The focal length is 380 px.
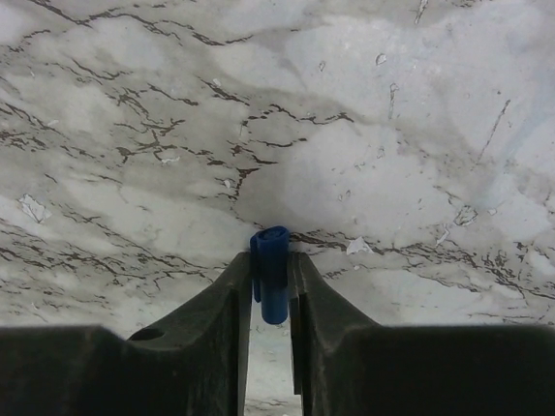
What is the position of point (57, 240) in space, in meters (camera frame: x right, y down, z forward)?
(-0.085, 0.013, 0.148)

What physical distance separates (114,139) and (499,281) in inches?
6.36

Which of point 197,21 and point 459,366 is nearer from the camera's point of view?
point 459,366

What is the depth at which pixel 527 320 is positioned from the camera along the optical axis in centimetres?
16.8

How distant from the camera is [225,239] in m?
0.15

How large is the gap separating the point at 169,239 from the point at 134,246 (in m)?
0.01

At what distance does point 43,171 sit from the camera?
13.6 cm

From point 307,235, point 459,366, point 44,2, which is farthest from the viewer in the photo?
point 307,235

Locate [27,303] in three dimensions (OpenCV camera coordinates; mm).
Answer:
(-105, 40, 161)

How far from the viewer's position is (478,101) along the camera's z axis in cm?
12.5

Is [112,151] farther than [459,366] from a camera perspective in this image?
Yes

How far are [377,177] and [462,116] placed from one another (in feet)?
0.12

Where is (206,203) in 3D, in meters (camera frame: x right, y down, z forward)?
(-0.026, -0.002, 0.142)

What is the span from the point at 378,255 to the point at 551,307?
0.09m

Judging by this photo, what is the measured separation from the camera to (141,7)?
11.3 centimetres

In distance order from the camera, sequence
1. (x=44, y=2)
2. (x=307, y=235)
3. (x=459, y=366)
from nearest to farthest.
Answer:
(x=459, y=366), (x=44, y=2), (x=307, y=235)

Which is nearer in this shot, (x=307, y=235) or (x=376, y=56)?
(x=376, y=56)

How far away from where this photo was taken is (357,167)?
0.445 feet

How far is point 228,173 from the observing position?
5.38 inches

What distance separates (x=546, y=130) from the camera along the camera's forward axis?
130 mm

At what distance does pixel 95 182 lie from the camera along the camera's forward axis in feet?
0.45

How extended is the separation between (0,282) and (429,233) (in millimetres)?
174

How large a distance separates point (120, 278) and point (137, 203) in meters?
0.04
